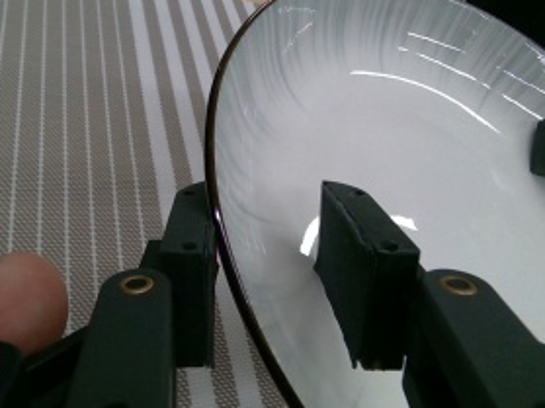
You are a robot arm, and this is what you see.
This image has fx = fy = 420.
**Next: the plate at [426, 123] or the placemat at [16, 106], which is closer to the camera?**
The plate, it seems.

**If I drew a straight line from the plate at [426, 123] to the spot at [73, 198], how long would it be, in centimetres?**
I'd say 17.6 centimetres.

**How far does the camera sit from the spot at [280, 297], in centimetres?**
Somewhere near 10.0 centimetres.

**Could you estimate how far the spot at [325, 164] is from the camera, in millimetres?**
It's roughly 154 millimetres from the lens.

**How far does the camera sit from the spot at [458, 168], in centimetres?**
18.0 centimetres from the camera.

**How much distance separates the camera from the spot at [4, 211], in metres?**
Looks like 0.197 metres.

